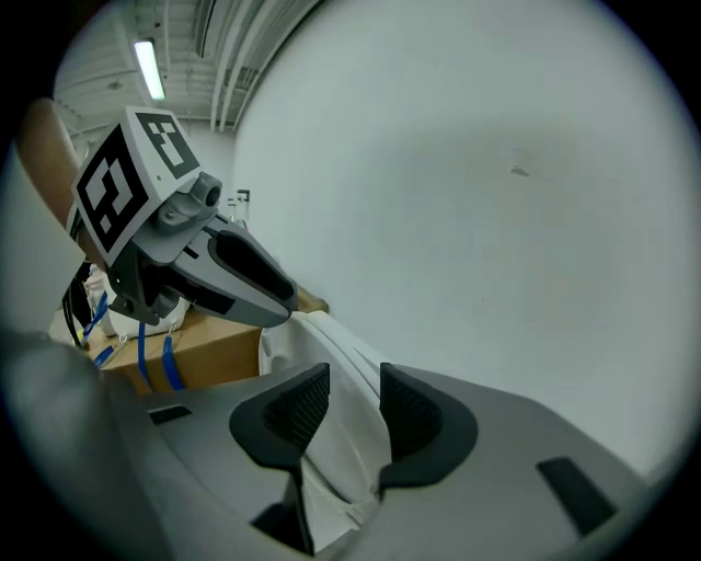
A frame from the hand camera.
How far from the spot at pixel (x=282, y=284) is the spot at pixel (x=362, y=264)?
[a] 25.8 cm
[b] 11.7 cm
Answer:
a
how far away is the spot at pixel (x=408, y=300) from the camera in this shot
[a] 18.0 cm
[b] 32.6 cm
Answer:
b
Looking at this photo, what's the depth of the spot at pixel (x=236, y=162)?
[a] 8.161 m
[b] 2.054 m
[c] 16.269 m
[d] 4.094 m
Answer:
b
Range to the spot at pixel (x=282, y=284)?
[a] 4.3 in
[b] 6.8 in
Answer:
b
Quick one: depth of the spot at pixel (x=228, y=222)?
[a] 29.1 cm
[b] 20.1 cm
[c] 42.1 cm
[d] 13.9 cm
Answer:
d
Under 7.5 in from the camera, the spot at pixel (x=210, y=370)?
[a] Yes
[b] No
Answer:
b
